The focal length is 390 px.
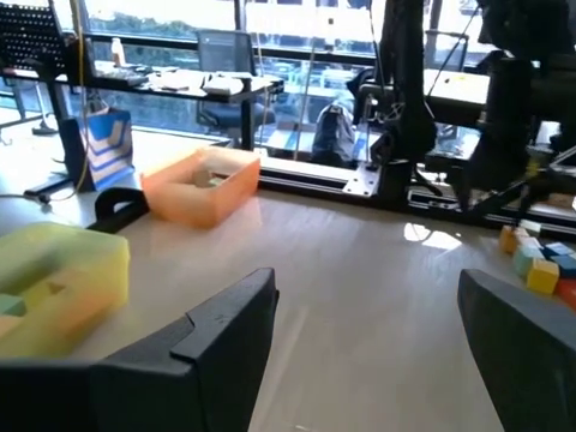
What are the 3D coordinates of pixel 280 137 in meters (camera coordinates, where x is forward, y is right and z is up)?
(3.438, -0.059, 0.688)

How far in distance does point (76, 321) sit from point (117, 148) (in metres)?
2.796

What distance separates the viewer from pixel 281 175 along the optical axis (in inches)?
29.68

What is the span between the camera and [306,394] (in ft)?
1.088

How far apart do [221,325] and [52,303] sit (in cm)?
33.4

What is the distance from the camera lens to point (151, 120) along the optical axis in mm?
3435

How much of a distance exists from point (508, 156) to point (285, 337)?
322 millimetres

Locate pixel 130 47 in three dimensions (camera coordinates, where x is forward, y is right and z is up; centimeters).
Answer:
(340.1, -132.0, 142.2)

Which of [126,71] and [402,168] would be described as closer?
[402,168]

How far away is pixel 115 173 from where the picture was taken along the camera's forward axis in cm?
291.7

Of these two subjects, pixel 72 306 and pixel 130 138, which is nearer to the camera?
pixel 72 306

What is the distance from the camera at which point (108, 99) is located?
3.100m

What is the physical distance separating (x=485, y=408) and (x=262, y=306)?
1.051 feet

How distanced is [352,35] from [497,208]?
286.3 centimetres

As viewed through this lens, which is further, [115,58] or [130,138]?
[130,138]

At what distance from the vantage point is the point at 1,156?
10.680ft

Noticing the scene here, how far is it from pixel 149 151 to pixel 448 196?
296.2 centimetres

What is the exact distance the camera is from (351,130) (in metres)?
3.063

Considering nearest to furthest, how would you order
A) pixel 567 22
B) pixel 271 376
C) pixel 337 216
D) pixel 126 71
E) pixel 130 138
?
1. pixel 271 376
2. pixel 567 22
3. pixel 337 216
4. pixel 126 71
5. pixel 130 138

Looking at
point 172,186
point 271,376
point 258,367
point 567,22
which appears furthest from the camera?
point 172,186

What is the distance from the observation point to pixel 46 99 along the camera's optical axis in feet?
11.947

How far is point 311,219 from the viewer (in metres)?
0.621

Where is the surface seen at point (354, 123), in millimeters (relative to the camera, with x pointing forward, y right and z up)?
(2926, 512, 706)
